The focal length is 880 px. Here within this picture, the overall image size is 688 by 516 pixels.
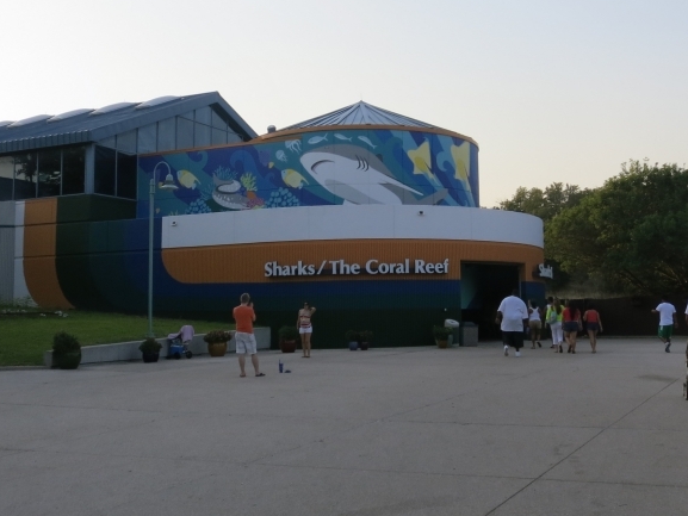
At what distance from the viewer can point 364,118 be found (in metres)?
41.1

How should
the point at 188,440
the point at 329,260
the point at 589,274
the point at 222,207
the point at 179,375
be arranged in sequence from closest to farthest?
the point at 188,440 < the point at 179,375 < the point at 329,260 < the point at 222,207 < the point at 589,274

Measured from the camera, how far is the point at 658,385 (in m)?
14.9

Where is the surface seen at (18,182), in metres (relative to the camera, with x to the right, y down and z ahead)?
(-15.48, -3.62, 43.63)

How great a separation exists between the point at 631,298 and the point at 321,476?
4201 cm

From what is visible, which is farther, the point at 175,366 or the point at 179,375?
the point at 175,366

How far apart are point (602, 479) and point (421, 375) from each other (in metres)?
10.5

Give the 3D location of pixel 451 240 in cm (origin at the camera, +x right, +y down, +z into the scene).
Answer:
(426, -71, 3473)

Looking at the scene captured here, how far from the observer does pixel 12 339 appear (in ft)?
88.2

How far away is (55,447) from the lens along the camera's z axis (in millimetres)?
10583

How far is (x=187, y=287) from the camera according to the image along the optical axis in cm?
3718

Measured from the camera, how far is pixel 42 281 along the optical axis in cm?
4189

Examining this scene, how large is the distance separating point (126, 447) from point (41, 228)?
111 feet

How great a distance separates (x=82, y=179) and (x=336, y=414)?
32.4 m

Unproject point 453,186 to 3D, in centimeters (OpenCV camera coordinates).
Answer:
(493, -321, 3933)

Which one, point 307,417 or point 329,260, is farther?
point 329,260

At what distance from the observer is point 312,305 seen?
113 feet

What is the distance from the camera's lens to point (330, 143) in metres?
38.2

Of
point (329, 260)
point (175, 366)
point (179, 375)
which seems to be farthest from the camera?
point (329, 260)

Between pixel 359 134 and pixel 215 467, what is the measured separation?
30105 millimetres

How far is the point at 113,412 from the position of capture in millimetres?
13447

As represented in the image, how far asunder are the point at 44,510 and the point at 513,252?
30.7 metres
